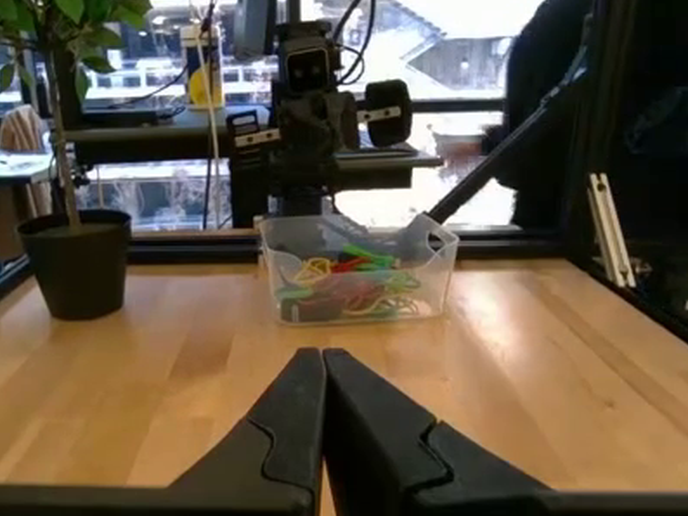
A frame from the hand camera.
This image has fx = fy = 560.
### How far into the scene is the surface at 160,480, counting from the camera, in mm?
~345 mm

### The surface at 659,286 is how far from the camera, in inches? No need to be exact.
~32 in

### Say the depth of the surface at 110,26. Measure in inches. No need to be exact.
~23 in

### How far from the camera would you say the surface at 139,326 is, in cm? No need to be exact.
~56 cm

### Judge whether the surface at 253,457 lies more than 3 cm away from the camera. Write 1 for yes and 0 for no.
1

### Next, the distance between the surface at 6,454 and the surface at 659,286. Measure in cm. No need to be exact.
~80 cm

